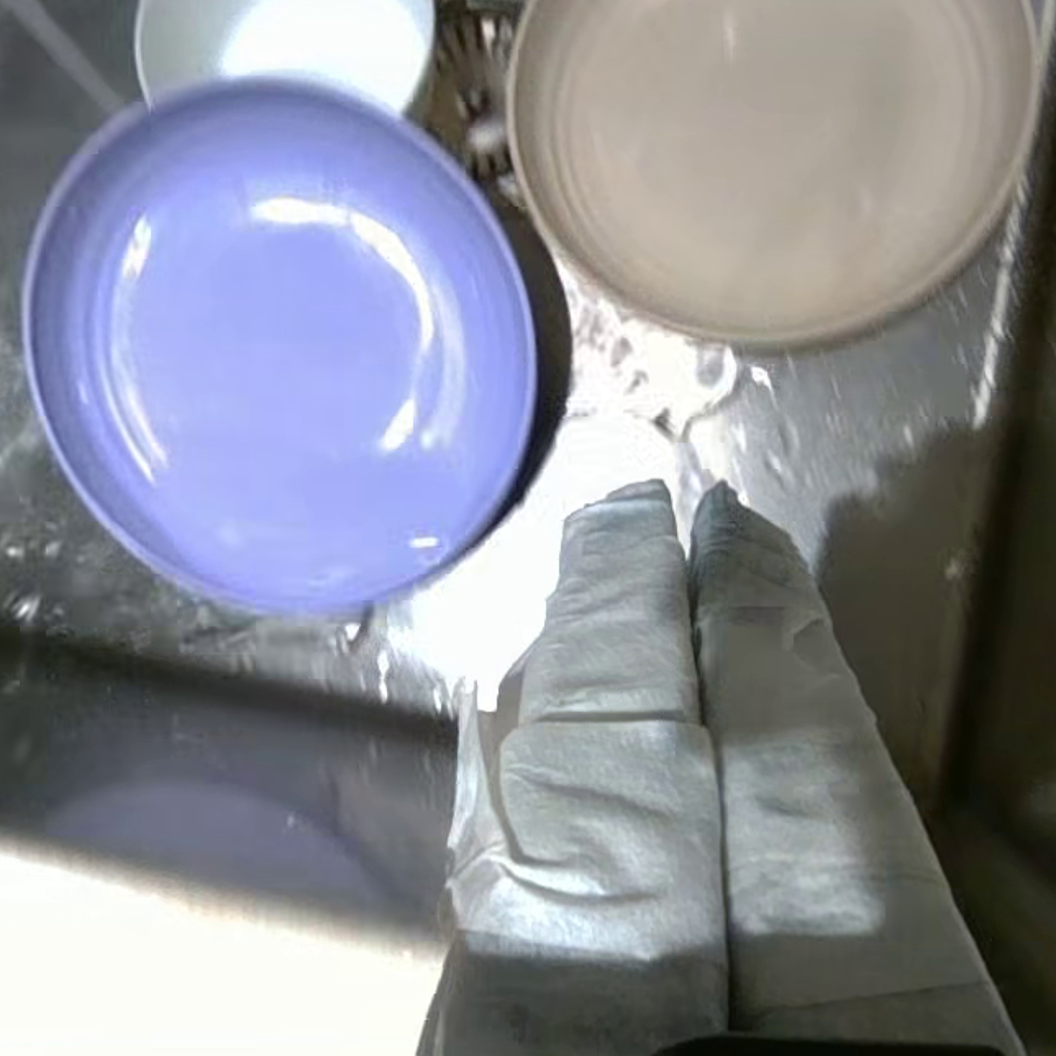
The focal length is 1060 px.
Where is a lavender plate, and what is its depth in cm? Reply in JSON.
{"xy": [279, 343], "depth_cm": 40.4}
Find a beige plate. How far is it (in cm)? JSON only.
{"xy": [768, 159], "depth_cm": 42.0}
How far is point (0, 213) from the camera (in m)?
0.46
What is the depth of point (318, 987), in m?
0.22
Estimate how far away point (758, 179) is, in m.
0.42
